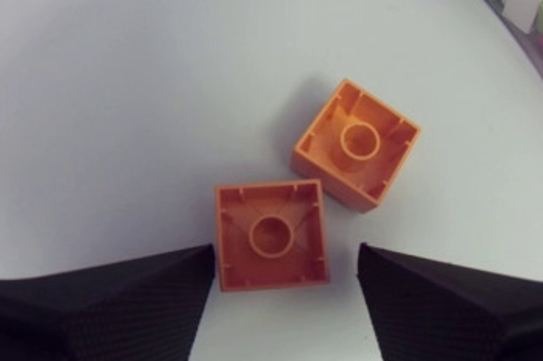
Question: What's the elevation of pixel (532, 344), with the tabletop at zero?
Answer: Approximately 8.0 cm.

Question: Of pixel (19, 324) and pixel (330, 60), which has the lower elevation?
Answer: Pixel (330, 60).

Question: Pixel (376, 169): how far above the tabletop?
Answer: Approximately 1.6 cm.

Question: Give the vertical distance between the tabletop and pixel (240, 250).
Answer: Approximately 1.9 cm.

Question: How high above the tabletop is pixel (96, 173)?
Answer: Approximately 0.0 cm.

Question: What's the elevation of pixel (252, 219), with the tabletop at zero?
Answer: Approximately 1.8 cm.

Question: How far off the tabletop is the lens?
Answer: Approximately 12.5 cm.

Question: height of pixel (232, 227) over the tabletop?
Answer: Approximately 1.8 cm.

